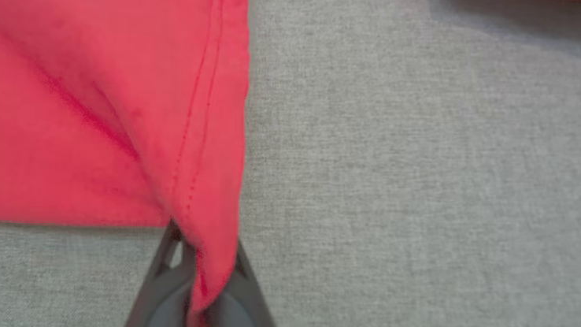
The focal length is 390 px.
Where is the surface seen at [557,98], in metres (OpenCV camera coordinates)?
(0.119, -0.029, 0.205)

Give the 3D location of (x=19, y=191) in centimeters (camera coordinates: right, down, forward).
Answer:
(-11.0, 1.0, 13.8)

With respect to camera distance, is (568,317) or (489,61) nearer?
(568,317)

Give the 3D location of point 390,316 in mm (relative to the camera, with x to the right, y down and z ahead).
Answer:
(38, 59, 156)

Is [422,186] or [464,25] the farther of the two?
[464,25]

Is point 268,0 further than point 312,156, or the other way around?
point 268,0

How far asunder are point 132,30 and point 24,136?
6.4cm

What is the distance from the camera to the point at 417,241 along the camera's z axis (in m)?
0.17

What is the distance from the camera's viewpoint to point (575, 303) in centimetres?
17.0

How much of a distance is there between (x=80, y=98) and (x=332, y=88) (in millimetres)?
111

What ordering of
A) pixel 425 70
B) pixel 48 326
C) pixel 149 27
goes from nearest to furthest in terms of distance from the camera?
pixel 48 326 < pixel 149 27 < pixel 425 70

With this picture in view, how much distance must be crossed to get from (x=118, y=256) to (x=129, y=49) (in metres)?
0.09

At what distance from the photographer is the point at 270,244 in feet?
0.52

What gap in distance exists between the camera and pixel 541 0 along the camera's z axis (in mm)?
227

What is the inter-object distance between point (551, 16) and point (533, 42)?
2.2 centimetres

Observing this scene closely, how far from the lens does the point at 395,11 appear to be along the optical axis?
0.21 meters

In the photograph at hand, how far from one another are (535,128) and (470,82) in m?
0.03

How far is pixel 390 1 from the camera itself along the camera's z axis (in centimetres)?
21.2

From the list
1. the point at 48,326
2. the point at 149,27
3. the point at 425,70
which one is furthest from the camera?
the point at 425,70

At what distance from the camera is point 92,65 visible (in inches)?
5.70

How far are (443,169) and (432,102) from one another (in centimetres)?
3.2

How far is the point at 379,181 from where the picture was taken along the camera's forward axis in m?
0.17

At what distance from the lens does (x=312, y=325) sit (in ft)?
0.49
